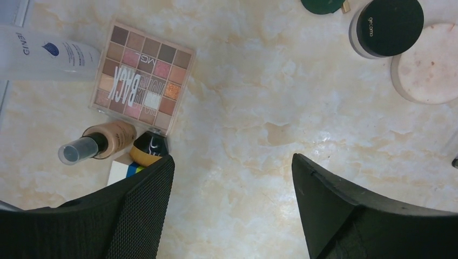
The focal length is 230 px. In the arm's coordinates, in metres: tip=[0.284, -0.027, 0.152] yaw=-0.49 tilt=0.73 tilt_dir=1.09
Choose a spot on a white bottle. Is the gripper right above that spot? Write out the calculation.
White bottle: at (40, 56)
Spot straight below the gripper: (233, 129)
Error right in the picture ≈ -0.157 m
Error up in the picture ≈ 0.071 m
Picture right, in the arm's axes = (cos(yaw), sin(yaw)) = (cos(-0.49), sin(-0.49)) = (0.882, -0.471)
Picture up, in the arm's axes = (-sin(yaw), cos(yaw)) = (0.471, 0.882)
Move = error right × picture right + error up × picture up = -0.157 × (0.882, -0.471) + 0.071 × (0.471, 0.882) = (-0.105, 0.137) m
Target = tip + move = (0.284, -0.027) + (-0.105, 0.137) = (0.179, 0.110) m
Length of the move = √((-0.105)² + 0.137²) = 0.173 m
Lined up (within 0.02 m)? 0.173 ≥ 0.02, so no
